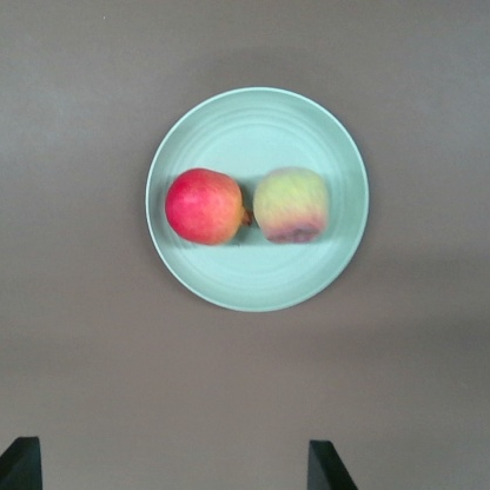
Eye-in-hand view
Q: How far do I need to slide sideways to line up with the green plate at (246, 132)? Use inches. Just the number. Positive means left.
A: -2.1
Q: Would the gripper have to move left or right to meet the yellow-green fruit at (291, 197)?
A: right
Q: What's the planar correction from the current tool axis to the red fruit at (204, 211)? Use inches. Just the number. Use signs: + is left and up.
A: (-0.4, 3.8)
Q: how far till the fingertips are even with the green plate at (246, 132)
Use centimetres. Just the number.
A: 32.8
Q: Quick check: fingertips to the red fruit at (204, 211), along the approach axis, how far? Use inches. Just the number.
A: 10.5
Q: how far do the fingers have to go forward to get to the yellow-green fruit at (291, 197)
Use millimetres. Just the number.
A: 252
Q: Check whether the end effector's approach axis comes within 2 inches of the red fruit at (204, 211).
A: no
